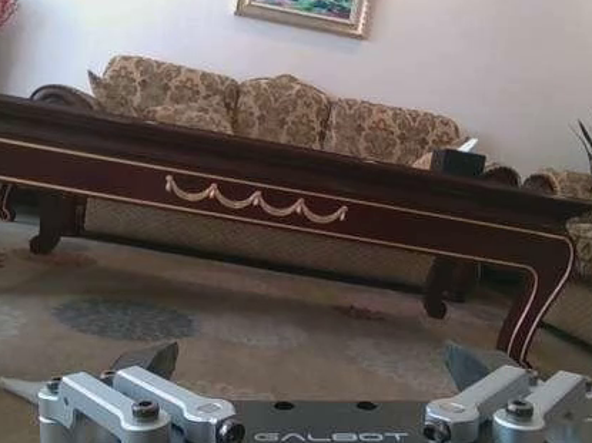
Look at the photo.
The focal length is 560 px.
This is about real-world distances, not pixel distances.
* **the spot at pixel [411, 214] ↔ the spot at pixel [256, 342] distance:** 51 centimetres
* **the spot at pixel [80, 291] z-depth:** 161 centimetres
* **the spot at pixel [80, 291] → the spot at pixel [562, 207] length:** 133 centimetres
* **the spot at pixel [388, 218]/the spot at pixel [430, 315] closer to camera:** The spot at pixel [388, 218]
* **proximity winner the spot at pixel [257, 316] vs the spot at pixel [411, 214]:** The spot at pixel [411, 214]
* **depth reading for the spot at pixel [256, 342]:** 144 centimetres
